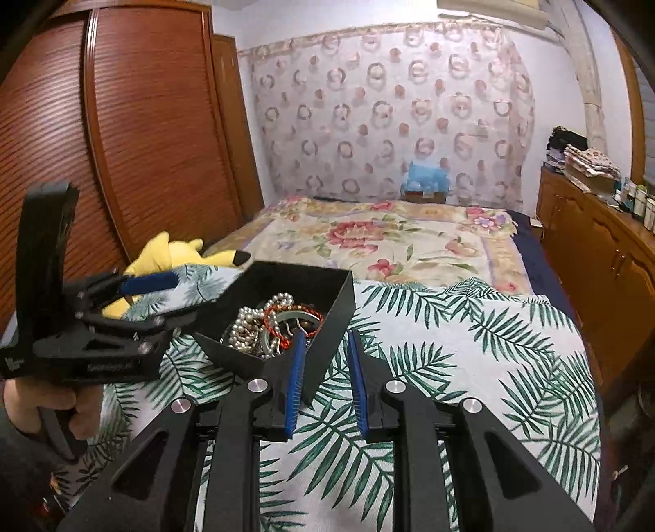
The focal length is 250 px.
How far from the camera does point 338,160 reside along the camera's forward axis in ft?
6.412

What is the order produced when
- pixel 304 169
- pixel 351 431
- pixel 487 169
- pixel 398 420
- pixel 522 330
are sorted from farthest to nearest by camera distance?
pixel 304 169, pixel 487 169, pixel 522 330, pixel 351 431, pixel 398 420

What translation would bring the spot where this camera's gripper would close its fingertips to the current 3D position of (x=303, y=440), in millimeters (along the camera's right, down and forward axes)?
(-20, 99, 47)

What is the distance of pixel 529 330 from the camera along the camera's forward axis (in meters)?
0.214

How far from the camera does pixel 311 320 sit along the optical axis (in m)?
0.268

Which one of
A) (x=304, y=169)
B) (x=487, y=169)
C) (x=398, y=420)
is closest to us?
(x=398, y=420)

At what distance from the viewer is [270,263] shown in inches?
11.81

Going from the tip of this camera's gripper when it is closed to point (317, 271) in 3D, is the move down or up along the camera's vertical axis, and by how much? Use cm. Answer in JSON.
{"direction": "up", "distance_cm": 4.1}

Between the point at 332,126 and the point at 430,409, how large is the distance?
2.143 meters

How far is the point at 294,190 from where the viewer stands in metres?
2.260

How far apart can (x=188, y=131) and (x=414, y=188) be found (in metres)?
1.580

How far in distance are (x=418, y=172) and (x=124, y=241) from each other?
1.935 metres

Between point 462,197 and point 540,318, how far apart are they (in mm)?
1839

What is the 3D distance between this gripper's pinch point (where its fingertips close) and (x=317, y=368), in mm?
90

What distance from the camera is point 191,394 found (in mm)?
221

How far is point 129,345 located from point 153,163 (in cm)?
106.7

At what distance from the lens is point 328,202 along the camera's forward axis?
4.721ft

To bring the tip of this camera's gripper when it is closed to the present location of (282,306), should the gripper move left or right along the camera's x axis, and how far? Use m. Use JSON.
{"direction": "left", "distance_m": 0.049}

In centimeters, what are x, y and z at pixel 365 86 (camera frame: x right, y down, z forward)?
(30.0, -145.7, 151.8)

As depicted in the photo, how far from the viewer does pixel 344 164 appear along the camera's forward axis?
6.430 feet

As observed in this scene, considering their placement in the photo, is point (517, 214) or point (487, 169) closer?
point (517, 214)

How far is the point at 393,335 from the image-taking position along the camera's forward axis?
25.5 centimetres

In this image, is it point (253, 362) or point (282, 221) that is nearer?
point (253, 362)

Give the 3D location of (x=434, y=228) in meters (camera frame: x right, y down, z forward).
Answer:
(0.491, -0.215, 1.057)

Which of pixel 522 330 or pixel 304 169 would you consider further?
pixel 304 169

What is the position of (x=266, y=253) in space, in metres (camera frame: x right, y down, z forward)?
(-0.251, -0.097, 1.033)

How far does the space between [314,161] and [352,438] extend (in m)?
2.176
